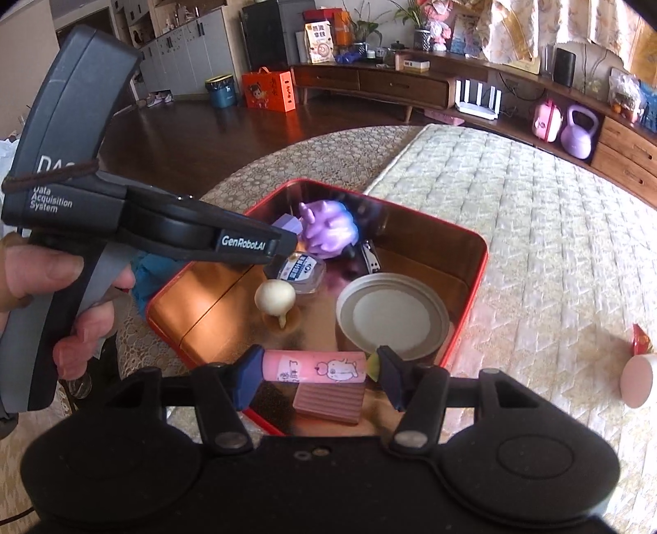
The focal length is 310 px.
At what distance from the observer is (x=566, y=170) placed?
1.205 feet

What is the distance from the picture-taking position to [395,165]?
1.272 ft

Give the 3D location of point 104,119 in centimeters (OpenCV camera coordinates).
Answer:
(-7.6, -5.6, 7.6)

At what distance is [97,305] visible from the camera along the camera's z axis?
0.126 m

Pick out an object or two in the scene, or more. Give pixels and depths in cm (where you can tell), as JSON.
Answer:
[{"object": "round white lid", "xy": [394, 316], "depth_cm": 20.2}, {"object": "ribbed brown block", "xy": [331, 401], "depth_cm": 17.8}, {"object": "cream bottle", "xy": [637, 380]}, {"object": "red tin box", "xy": [478, 263]}, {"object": "small labelled jar", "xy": [297, 269], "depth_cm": 24.9}, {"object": "pink tube", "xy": [314, 368], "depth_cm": 13.4}]

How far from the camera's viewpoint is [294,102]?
1.978 meters

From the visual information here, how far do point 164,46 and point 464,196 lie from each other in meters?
4.005

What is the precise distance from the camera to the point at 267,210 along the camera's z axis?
10.35 inches

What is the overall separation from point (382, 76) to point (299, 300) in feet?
5.795

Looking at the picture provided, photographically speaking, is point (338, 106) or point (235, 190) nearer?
point (235, 190)

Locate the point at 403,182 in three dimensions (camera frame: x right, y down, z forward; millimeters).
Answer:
(102, -121, 359)

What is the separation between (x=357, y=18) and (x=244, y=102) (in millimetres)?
1228

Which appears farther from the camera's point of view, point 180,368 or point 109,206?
point 180,368

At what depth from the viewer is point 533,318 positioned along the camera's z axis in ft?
0.708

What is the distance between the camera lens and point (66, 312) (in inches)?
4.30

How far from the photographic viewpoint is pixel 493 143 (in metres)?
0.399

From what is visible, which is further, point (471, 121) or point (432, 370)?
point (471, 121)

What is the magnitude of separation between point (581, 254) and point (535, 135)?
1409mm
